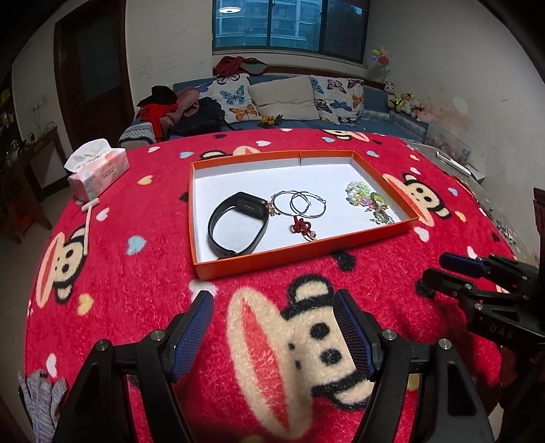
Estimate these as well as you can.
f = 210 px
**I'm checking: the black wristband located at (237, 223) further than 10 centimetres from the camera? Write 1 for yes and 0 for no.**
1

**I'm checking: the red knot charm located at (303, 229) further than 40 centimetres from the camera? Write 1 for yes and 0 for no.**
0

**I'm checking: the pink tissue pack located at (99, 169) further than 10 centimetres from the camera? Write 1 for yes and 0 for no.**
1

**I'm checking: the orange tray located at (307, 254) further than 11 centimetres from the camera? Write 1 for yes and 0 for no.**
1

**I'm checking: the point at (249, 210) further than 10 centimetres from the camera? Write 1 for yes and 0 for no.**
1

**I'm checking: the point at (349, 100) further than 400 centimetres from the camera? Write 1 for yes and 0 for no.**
0

